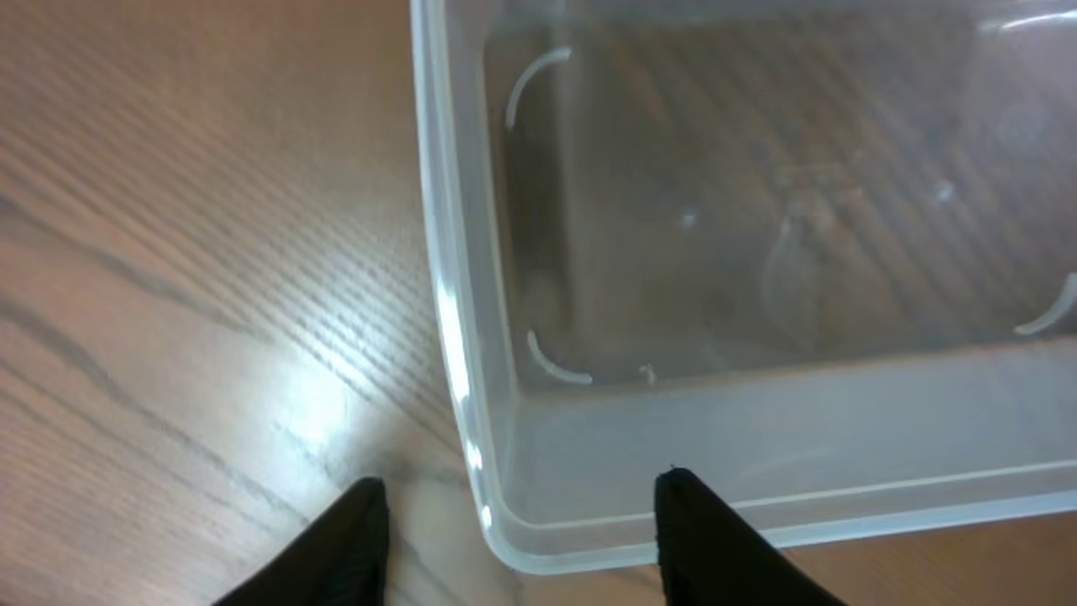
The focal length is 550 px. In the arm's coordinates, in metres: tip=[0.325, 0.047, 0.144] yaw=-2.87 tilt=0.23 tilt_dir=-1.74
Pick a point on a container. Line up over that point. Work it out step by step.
Container: pixel (749, 186)
Spot straight below the gripper: (506, 291)
Offset right in the picture ≈ 0.109 m
Offset up in the picture ≈ 0.049 m
Picture right, in the arm's axes = (cos(yaw), sin(yaw)) = (cos(-2.87), sin(-2.87)) = (-0.963, -0.268)
Picture up, in the arm's axes = (-sin(yaw), cos(yaw)) = (0.268, -0.963)
Move = offset right × picture right + offset up × picture up = 0.109 × (-0.963, -0.268) + 0.049 × (0.268, -0.963) = (-0.092, -0.076) m
Goal = tip + move = (0.325, 0.047) + (-0.092, -0.076) = (0.233, -0.029) m
Length of the move = √((-0.092)² + (-0.076)²) = 0.119 m
Lined up to begin with (within 0.02 m)? 0.119 ≥ 0.02, so no
